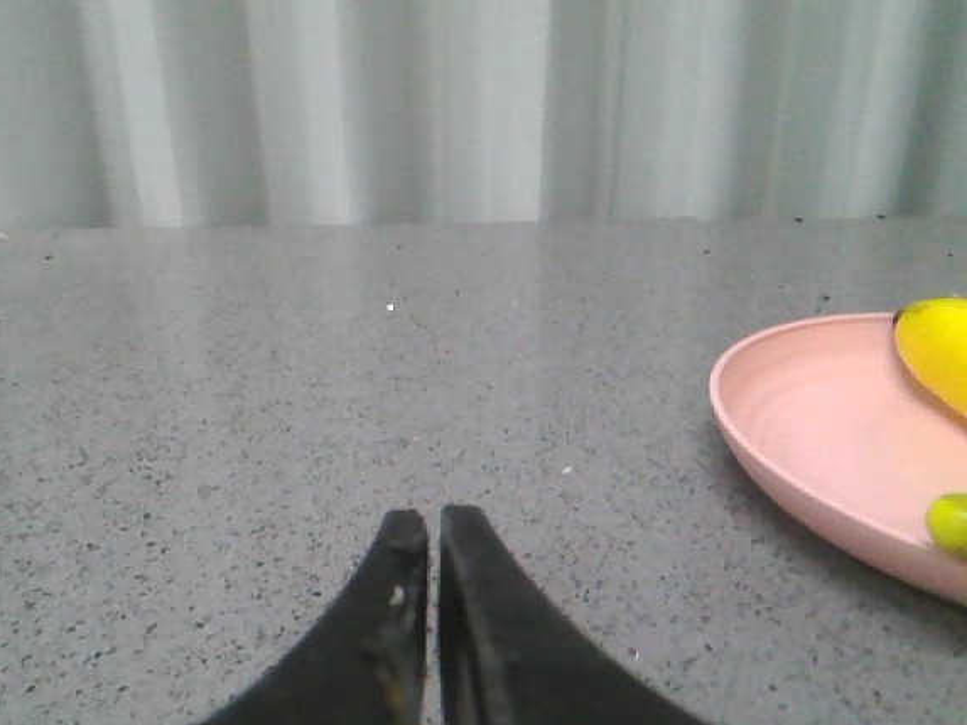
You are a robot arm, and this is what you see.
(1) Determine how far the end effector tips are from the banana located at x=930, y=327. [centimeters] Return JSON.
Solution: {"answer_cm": 30.2}
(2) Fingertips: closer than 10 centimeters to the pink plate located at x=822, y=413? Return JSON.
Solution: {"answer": false}
